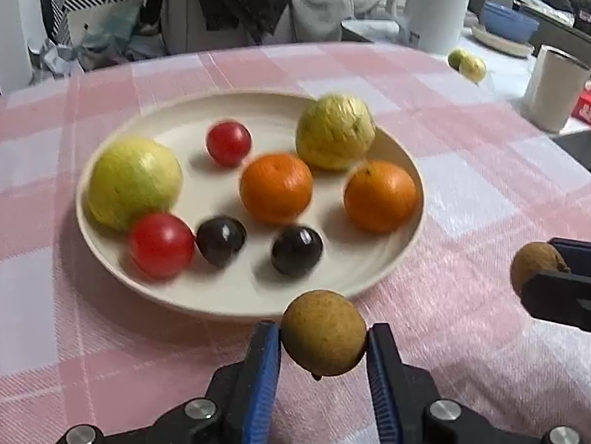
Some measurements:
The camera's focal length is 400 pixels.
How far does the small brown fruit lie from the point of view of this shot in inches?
4.5 inches.
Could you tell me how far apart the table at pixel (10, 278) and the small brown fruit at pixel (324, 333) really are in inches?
7.2 inches.
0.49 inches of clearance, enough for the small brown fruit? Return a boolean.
False
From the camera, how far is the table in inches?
6.7 inches.
